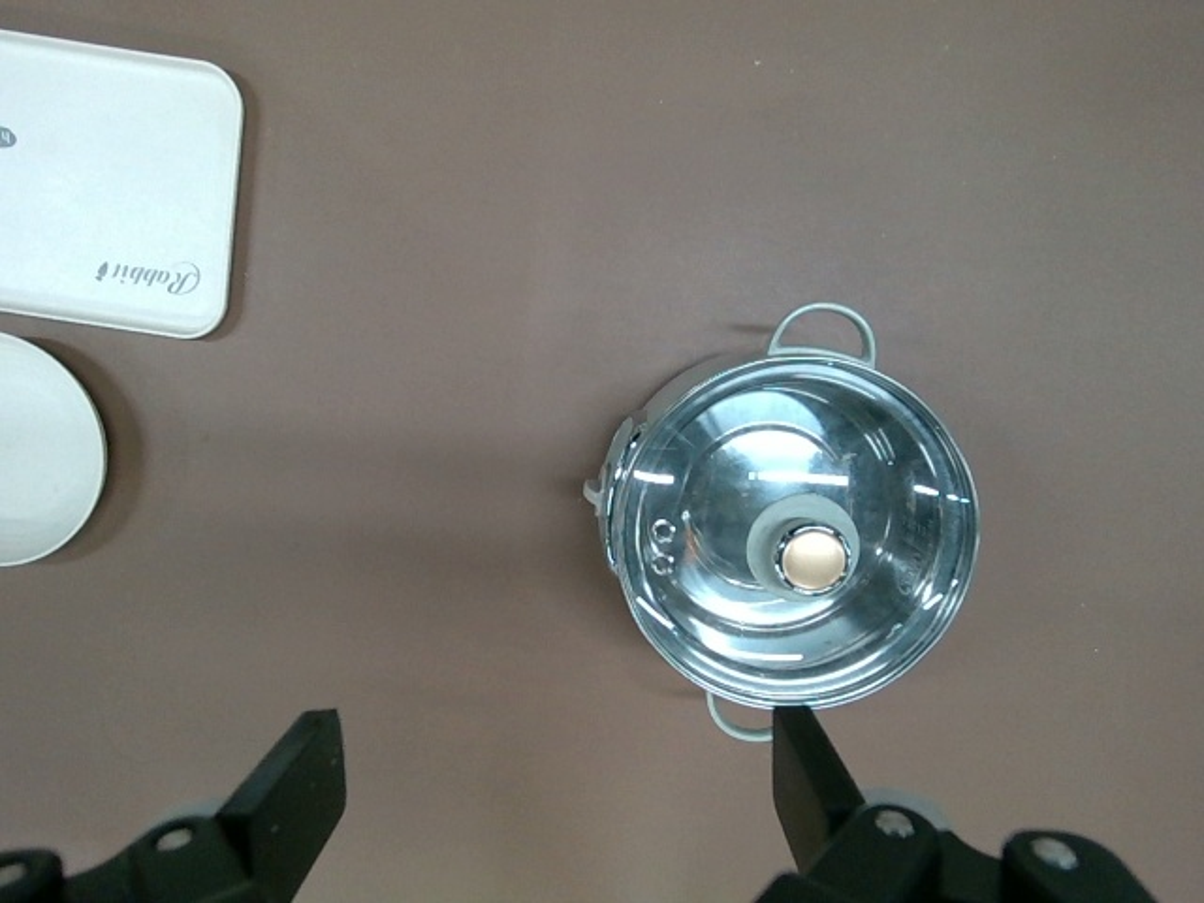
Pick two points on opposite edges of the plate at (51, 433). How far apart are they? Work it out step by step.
True size ~ 16.5 cm
Opposite edges: (52, 356), (52, 552)
Apparent size = 552 - 356 = 196 px
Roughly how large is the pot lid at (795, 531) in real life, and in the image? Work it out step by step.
True size ~ 23.6 cm
Opposite edges: (642, 626), (948, 438)
Apparent size = sqrt((948 - 642)**2 + (626 - 438)**2) = 359 px
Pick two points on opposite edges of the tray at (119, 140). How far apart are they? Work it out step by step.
True size ~ 21.9 cm
Opposite edges: (101, 323), (123, 50)
Apparent size = sqrt((123 - 101)**2 + (323 - 50)**2) = 274 px
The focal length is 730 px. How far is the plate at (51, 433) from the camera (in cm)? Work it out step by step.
Distance from the camera = focal length * true size / apparent size = 730 * 16.5 / 196 = 61.5 cm
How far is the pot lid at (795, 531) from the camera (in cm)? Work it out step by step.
Distance from the camera = focal length * true size / apparent size = 730 * 23.6 / 359 = 48.0 cm
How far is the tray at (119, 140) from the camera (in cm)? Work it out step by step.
Distance from the camera = focal length * true size / apparent size = 730 * 21.9 / 274 = 58.3 cm
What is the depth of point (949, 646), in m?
0.623
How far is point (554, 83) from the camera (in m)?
0.576
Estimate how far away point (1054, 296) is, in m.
0.584
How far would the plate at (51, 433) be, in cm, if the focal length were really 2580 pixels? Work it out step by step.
Distance from the camera = focal length * true size / apparent size = 2580 * 16.5 / 196 = 217.2 cm
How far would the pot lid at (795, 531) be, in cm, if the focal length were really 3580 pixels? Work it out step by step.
Distance from the camera = focal length * true size / apparent size = 3580 * 23.6 / 359 = 235.3 cm
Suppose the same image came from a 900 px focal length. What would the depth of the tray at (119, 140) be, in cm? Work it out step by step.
Distance from the camera = focal length * true size / apparent size = 900 * 21.9 / 274 = 71.9 cm
